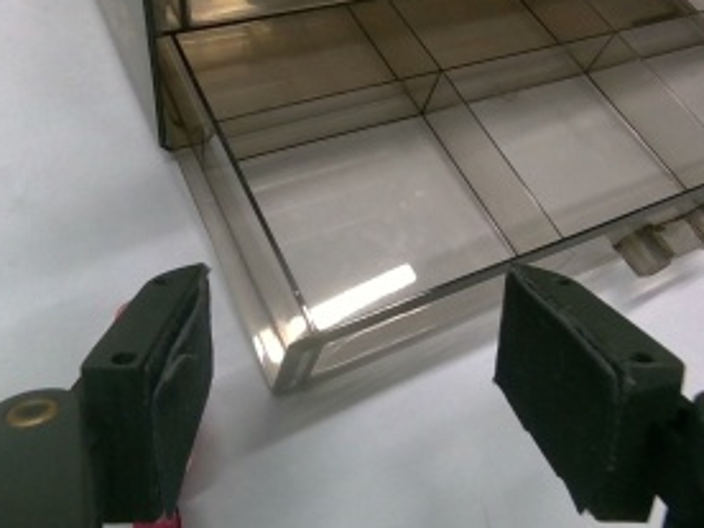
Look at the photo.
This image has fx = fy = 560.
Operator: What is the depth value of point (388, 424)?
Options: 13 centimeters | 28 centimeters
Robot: 13 centimeters
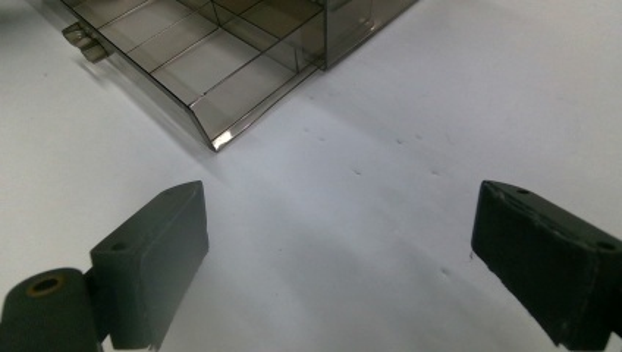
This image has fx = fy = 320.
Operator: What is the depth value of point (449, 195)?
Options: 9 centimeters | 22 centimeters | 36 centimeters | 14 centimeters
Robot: 14 centimeters
